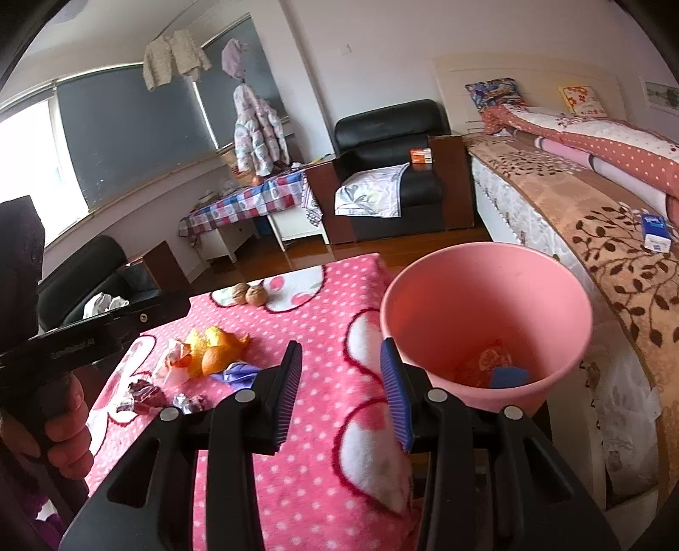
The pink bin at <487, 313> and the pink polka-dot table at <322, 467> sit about 0.30 m from each other.
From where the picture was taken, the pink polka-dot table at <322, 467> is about 0.17 m away.
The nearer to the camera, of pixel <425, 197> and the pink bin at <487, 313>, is the pink bin at <487, 313>.
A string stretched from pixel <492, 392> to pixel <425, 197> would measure 1.32 m.
